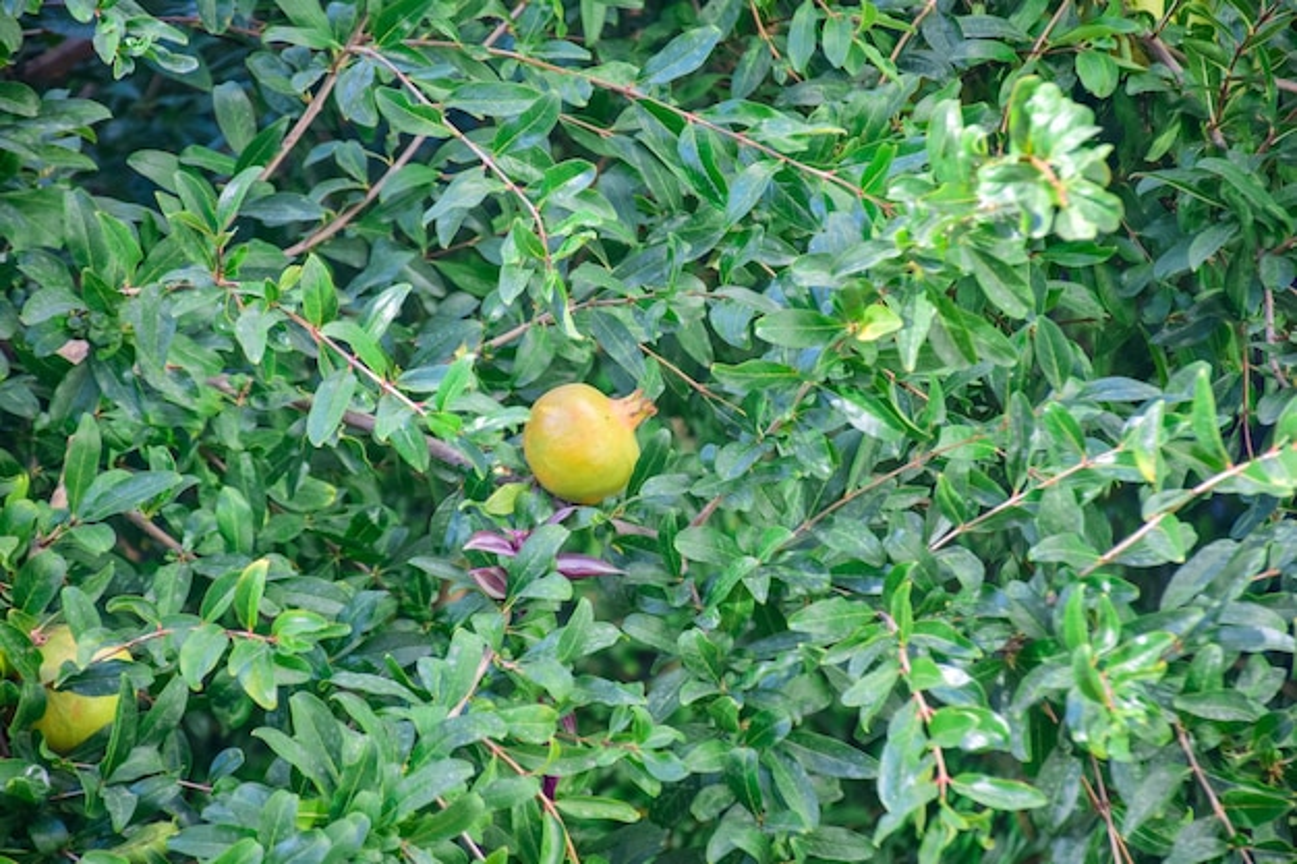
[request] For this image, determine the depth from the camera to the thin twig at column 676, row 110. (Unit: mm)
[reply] about 1468 millimeters
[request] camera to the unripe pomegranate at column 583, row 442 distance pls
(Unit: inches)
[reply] about 57.8 inches
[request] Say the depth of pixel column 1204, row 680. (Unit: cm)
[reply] about 130.0 centimeters
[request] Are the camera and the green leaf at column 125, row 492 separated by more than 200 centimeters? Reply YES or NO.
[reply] NO
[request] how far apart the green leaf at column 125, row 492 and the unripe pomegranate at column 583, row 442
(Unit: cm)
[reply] about 27.7 centimeters
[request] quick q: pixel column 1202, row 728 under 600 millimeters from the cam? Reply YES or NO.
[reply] NO
